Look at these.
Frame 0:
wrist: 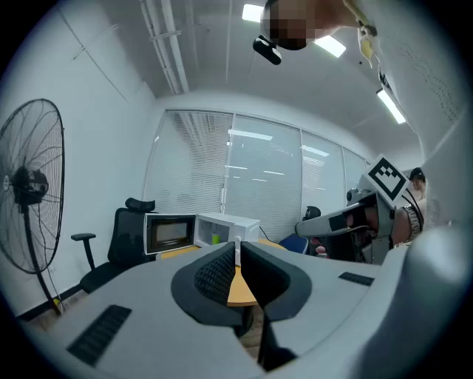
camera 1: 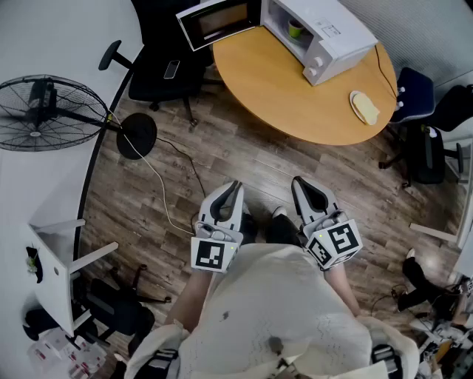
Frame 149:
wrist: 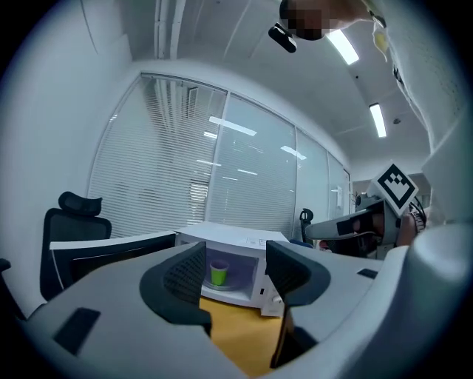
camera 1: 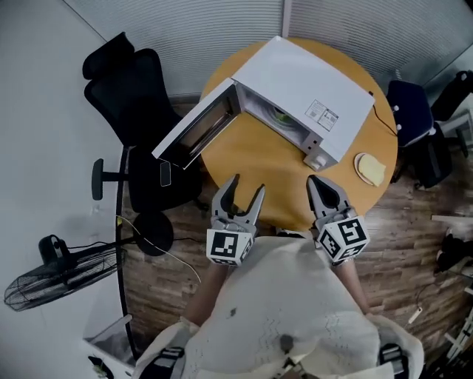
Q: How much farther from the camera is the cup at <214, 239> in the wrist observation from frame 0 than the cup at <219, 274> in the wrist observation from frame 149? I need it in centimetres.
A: 41 cm
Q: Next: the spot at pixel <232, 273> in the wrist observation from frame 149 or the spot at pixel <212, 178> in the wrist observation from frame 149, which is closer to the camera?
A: The spot at pixel <232, 273> in the wrist observation from frame 149
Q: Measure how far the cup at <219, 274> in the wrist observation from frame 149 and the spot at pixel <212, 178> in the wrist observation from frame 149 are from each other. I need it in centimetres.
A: Roughly 80 cm
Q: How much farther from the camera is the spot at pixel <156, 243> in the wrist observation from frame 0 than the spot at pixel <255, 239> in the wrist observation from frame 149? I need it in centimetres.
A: 15 cm
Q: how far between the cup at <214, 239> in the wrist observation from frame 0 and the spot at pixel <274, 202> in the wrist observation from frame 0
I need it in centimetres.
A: Roughly 99 cm
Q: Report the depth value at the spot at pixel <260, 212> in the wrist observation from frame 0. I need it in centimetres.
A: Roughly 144 cm
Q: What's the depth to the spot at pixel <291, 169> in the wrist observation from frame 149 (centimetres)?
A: Roughly 147 cm
